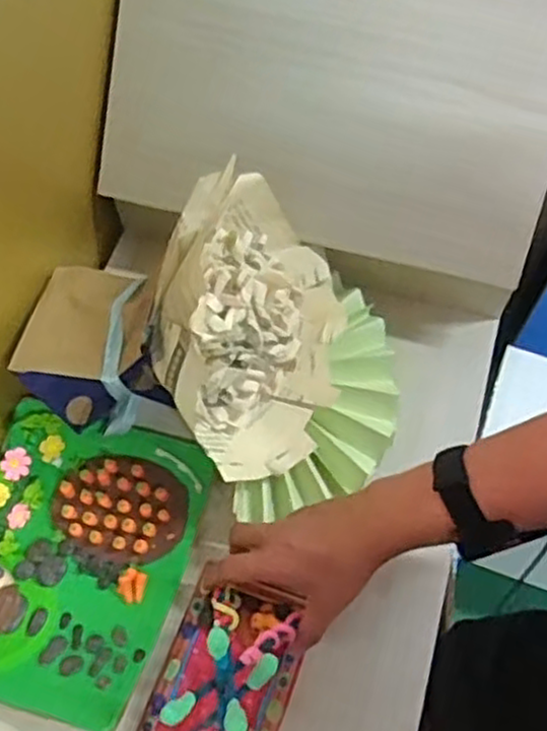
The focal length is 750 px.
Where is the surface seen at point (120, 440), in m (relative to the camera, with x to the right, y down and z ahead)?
(-0.139, 0.067, 0.679)

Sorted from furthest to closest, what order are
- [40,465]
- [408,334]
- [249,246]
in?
[408,334]
[40,465]
[249,246]

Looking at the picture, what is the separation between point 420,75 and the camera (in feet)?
2.06

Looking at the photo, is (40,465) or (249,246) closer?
(249,246)

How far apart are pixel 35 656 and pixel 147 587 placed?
0.10 meters

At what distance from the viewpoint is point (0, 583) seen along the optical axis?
58.7cm

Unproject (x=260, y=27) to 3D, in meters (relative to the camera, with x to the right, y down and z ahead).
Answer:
(-0.012, -0.296, 0.648)

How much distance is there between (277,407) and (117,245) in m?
0.28

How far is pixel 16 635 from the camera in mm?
600

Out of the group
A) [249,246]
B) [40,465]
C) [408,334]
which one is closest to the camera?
[249,246]

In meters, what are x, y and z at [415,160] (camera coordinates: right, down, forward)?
(0.123, -0.178, 0.647)

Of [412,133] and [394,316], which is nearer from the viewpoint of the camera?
[412,133]

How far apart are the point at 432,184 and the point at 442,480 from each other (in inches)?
10.98

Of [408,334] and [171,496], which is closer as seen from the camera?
[171,496]

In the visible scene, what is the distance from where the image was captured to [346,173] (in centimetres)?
66.4

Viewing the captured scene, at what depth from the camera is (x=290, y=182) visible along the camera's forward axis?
2.213ft

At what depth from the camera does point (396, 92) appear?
63.8cm

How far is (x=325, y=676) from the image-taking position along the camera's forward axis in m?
0.61

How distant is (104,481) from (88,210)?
26.1 cm

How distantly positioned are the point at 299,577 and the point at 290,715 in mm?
124

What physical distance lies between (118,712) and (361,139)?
50.5 centimetres

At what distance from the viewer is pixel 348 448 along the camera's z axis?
668 mm

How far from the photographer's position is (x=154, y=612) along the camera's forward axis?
24.02 inches
